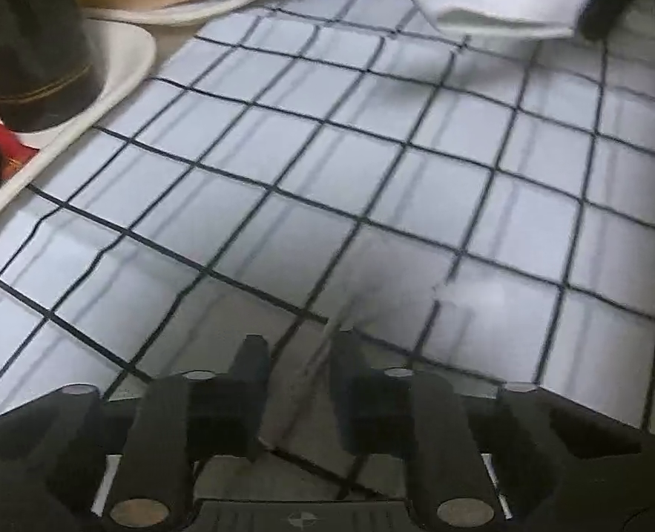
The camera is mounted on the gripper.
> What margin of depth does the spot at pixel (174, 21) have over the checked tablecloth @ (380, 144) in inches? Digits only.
2.5
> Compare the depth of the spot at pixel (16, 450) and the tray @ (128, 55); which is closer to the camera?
spot at pixel (16, 450)
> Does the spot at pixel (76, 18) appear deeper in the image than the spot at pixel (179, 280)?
yep
